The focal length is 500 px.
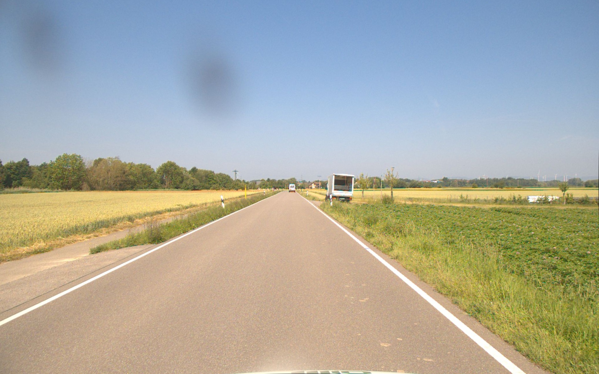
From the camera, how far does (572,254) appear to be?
1212cm

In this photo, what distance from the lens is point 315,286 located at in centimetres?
759

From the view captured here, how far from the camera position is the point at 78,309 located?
660cm

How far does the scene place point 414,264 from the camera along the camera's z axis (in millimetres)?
9566

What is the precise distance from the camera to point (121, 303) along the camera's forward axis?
273 inches

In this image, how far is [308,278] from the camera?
8384mm

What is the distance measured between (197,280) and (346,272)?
264 cm

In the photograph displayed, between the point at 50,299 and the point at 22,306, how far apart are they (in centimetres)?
49

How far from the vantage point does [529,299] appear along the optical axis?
6007 millimetres

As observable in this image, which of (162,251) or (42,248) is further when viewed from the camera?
(42,248)

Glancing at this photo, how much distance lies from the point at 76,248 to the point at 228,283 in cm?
1016

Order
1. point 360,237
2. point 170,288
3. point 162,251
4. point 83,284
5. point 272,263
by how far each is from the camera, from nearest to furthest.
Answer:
point 170,288, point 83,284, point 272,263, point 162,251, point 360,237

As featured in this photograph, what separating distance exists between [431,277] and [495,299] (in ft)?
6.47

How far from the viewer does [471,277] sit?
7.13 meters

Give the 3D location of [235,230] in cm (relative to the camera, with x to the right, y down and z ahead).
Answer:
(-242, 156, 1762)

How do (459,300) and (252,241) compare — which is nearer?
(459,300)

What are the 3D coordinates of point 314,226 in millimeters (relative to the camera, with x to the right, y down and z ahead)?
(354, 1527, 18851)

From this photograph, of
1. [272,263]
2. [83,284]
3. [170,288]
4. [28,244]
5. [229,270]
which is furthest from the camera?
[28,244]

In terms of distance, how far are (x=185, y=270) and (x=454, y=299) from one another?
4.91 m

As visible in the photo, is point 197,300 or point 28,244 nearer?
point 197,300

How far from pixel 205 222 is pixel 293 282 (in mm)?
14384

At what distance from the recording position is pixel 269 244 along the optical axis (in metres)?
12.9

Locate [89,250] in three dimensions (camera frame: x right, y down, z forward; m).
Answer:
(-6.43, 1.91, 15.08)
